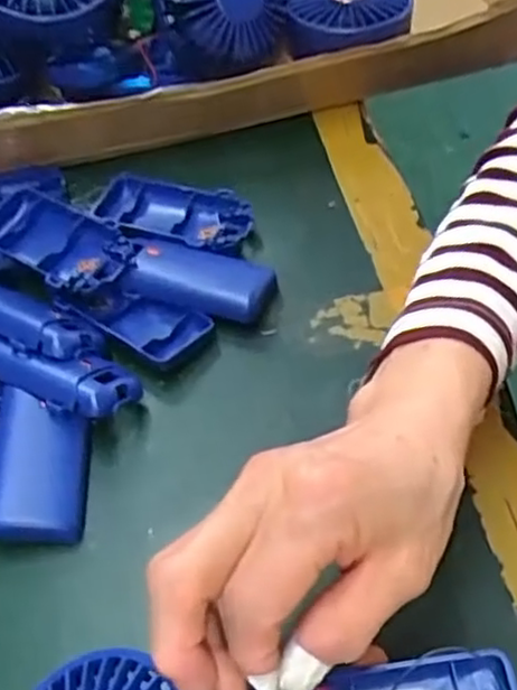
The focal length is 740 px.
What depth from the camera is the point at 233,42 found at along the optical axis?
1.741ft

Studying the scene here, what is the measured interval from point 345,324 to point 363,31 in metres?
0.22

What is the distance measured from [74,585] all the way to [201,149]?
0.32 metres

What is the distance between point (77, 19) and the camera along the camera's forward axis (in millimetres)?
500

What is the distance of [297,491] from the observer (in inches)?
8.36

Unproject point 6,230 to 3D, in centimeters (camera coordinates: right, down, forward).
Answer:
(-14.7, -6.5, 45.0)

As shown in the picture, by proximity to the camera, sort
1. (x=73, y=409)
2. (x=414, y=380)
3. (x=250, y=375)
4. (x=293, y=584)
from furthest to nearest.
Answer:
(x=250, y=375) → (x=73, y=409) → (x=414, y=380) → (x=293, y=584)

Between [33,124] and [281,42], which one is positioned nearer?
[33,124]

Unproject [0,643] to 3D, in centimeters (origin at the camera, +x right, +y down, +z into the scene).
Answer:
(-11.1, 12.8, 30.8)

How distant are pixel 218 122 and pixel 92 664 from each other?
37.7 cm

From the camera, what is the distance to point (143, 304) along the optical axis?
16.72 inches

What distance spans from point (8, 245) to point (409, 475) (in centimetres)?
30.9

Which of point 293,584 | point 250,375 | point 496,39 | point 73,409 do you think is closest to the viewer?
point 293,584

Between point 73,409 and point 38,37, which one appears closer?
point 73,409

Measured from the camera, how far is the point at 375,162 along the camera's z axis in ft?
1.68

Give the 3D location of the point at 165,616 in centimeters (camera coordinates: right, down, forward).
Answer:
(-2.7, 7.8, 20.7)

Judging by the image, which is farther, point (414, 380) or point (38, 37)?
point (38, 37)

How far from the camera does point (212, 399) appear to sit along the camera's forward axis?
15.19 inches

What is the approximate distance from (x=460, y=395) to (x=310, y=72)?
31.3 cm

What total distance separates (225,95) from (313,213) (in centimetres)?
9.2

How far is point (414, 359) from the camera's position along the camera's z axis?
0.28 metres

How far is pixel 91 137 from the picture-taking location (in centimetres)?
50.1

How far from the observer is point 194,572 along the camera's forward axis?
21.1 cm
